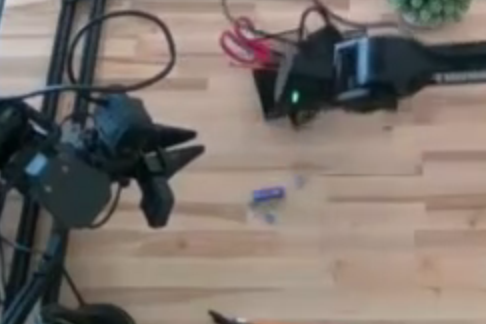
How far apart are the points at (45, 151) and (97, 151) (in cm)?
6.5
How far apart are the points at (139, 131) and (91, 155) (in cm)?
6.0
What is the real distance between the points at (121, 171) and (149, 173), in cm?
3.2
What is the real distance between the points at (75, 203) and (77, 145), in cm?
10.1
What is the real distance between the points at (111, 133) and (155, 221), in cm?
10.7
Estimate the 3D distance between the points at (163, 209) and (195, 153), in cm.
10.7
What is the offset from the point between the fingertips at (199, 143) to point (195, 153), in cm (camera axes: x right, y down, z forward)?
-0.1, 1.0, -1.9
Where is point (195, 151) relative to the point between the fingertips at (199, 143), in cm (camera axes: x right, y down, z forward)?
-0.1, 0.7, -2.2
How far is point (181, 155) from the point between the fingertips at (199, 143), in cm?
4.4
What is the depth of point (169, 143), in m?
0.787
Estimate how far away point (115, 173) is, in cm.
70.7
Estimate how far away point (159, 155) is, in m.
0.727
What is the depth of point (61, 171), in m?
0.601
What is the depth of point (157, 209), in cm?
67.8
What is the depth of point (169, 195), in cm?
68.3
